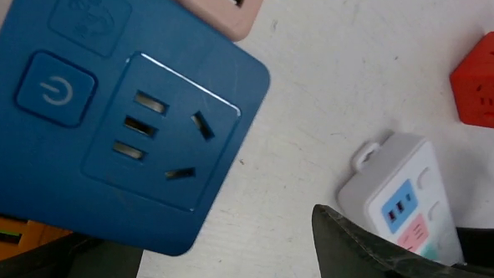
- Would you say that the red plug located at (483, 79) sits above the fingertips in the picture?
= yes
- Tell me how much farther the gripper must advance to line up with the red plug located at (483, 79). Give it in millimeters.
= 145
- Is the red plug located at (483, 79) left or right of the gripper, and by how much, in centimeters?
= right 20.1
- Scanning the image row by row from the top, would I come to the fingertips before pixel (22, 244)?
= yes
